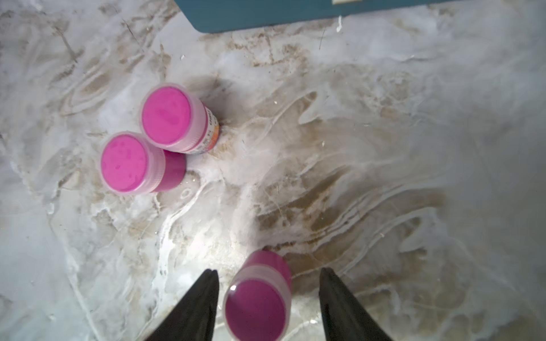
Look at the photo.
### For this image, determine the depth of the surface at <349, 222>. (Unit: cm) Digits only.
11.9

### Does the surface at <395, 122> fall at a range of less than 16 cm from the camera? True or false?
True

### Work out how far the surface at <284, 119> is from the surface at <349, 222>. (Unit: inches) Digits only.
2.9

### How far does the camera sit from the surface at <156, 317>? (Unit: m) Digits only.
0.135

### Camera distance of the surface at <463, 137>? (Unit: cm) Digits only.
11.2

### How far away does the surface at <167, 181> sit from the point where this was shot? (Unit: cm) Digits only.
12.1

